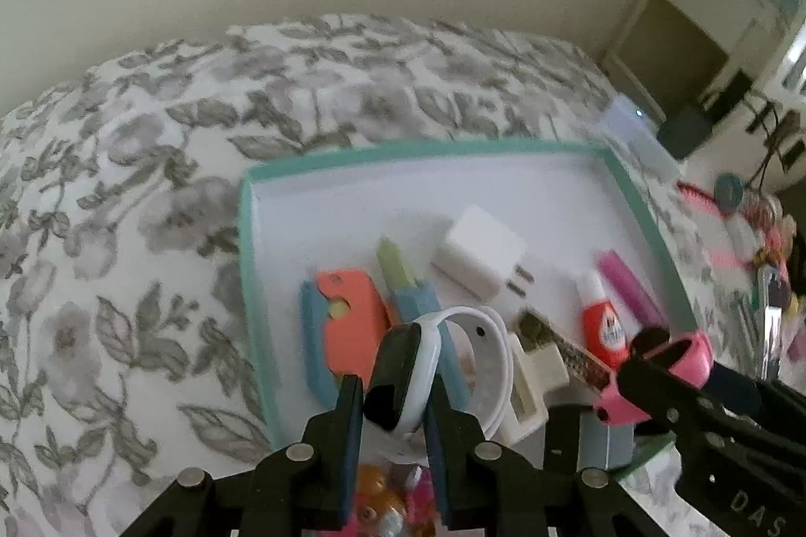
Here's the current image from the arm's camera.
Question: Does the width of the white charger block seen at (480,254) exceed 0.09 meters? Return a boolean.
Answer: False

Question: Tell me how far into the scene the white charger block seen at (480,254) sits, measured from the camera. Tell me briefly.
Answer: Roughly 0.188 meters.

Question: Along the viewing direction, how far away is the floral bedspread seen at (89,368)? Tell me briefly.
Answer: The depth is 0.162 meters.

